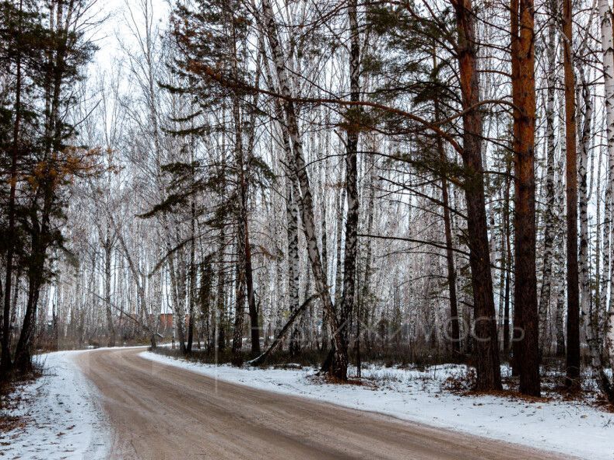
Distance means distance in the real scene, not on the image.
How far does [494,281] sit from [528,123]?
1798cm

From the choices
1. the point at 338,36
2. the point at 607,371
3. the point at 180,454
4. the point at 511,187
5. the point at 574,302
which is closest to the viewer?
the point at 180,454

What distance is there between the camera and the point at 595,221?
99.9 feet

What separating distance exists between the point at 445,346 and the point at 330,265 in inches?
436

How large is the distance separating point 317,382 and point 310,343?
1483 centimetres

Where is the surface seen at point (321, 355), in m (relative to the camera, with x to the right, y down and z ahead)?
(0.55, 4.78, 19.45)

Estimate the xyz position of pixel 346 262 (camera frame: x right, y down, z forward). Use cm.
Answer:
(102, 84, 1332)

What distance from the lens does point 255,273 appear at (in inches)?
1269

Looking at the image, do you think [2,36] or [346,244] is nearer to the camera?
[2,36]

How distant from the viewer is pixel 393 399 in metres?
10.2

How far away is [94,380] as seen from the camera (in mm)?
14323

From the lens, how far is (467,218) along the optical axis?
1067cm

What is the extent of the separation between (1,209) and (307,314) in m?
22.3

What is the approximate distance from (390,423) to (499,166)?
47.7 feet

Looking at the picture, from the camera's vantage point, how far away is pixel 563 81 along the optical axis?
17.2 metres

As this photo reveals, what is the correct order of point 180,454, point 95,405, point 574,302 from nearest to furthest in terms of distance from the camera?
point 180,454, point 95,405, point 574,302

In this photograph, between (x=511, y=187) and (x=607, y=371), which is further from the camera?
(x=511, y=187)

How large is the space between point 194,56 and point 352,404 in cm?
1307

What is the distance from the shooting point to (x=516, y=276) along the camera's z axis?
10342mm

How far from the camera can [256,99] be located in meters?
11.6

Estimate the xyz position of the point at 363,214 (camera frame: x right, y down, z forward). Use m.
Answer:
(2.66, -0.73, 24.53)

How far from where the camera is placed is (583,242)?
496 inches

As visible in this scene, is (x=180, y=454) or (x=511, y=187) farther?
(x=511, y=187)
